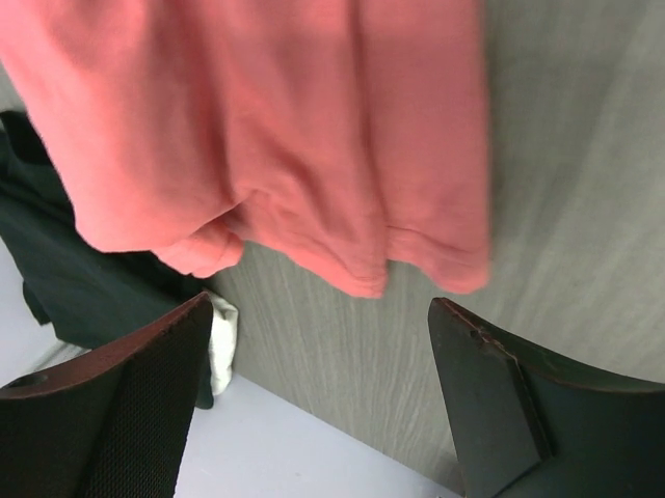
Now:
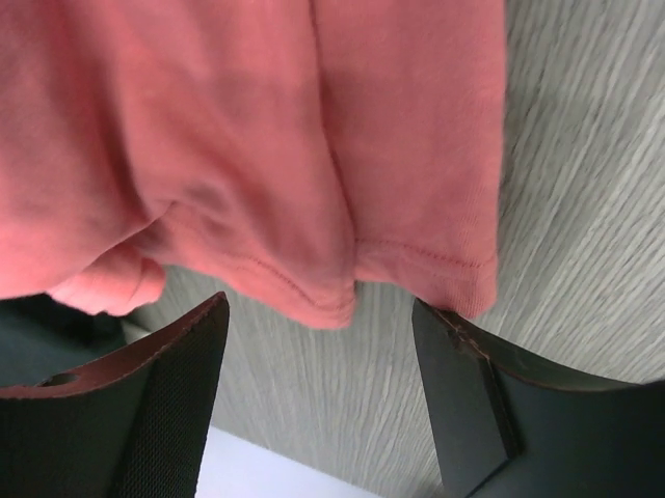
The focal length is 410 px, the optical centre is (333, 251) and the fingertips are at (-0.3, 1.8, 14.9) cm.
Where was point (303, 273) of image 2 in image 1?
[347, 251]
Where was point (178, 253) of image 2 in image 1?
[253, 231]
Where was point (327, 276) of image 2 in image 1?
[364, 254]
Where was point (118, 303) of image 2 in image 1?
[207, 265]
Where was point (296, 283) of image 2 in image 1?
[341, 258]
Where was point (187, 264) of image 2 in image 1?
[259, 240]
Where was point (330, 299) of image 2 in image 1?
[366, 272]
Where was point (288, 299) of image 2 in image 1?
[335, 271]
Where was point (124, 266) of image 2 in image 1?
[215, 237]
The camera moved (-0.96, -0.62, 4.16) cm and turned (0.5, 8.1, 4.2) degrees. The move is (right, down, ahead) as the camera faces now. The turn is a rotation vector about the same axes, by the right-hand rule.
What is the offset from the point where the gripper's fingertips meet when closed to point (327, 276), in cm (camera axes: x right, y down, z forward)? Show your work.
In image 1: (364, 254)
Lens distortion: small
Without the rotation = (364, 254) rotated by (-0.5, -8.1, -4.2) degrees = (306, 257)
Parallax in x = 306 - 327 = -21 px
Pixels from centre = 306 - 333 = -27 px
Depth = (focal length · move right - pixels from centre · move ahead) / parallax = (410 · (-0.96) - (-27) · 4.16) / (-21) = (-393.6 - (-112.32)) / (-21) = -281.28 / (-21) = 13.4 cm
Right of the camera = (x - centre x) · depth / focal length = (327 - 333) · 13.4 / 410 = -0.2 cm
Down from the camera = (y - centre y) · depth / focal length = (276 - 251) · 13.4 / 410 = 0.8 cm
From the fingertips = (right, down, depth) - fingertips = (-0.2, 0.8, 13.4) - (-0.3, 1.8, 14.9) = (0.1, -1.0, -1.5) cm
Between the fingers? no
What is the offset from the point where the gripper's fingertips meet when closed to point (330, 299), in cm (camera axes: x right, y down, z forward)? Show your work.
In image 1: (366, 272)
Lens distortion: small
Without the rotation = (366, 272) rotated by (-0.5, -8.1, -4.2) degrees = (310, 275)
Parallax in y = 275 - 299 = -24 px
Pixels from centre = 275 - 251 = 24 px
Depth = (focal length · move down - pixels from centre · move ahead) / parallax = (410 · (-0.62) - 24 · 4.16) / (-24) = (-254.2 - 99.84) / (-24) = -354.04 / (-24) = 14.8 cm
Right of the camera = (x - centre x) · depth / focal length = (330 - 333) · 14.8 / 410 = -0.1 cm
Down from the camera = (y - centre y) · depth / focal length = (299 - 251) · 14.8 / 410 = 1.7 cm
From the fingertips = (right, down, depth) - fingertips = (-0.1, 1.7, 14.8) - (-0.3, 1.8, 14.9) = (0.2, -0.1, -0.1) cm
Between the fingers? yes
